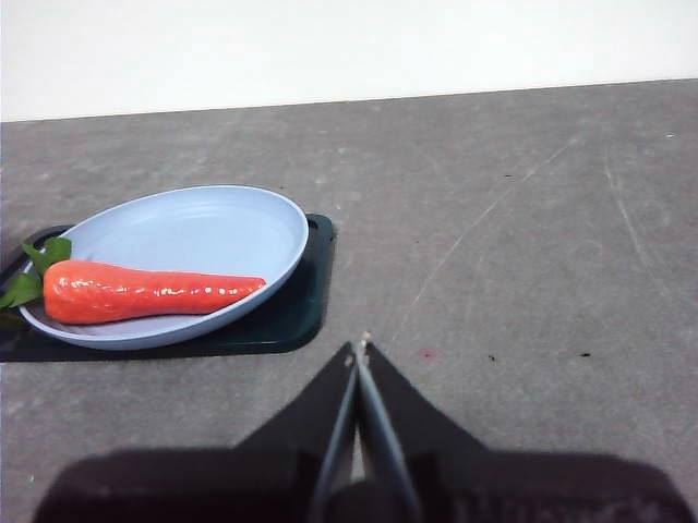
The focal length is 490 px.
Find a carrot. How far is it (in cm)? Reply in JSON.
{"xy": [85, 291], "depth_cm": 30.3}
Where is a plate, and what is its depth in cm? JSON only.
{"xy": [219, 229], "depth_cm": 41.1}
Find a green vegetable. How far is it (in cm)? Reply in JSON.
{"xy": [25, 289], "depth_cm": 31.3}
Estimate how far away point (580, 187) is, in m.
0.451
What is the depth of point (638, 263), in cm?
35.1
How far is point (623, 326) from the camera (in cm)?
30.0
